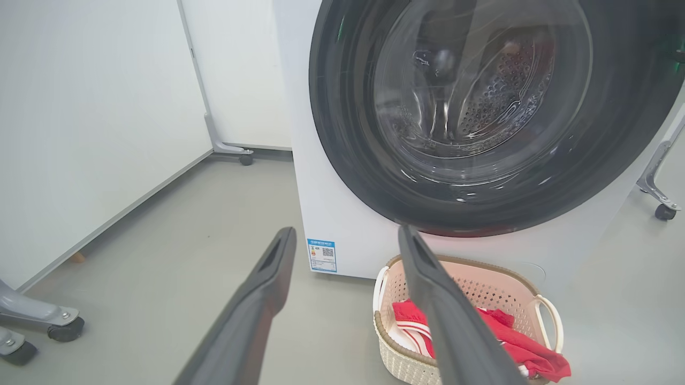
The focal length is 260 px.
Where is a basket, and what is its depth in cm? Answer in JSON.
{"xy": [495, 289], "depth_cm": 49.8}
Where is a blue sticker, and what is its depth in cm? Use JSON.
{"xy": [319, 247], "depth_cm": 59.2}
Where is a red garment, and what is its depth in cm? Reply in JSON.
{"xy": [546, 362], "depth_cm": 32.0}
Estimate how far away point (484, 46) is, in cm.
35.6
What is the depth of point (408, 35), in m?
0.36
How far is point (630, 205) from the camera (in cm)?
89.3
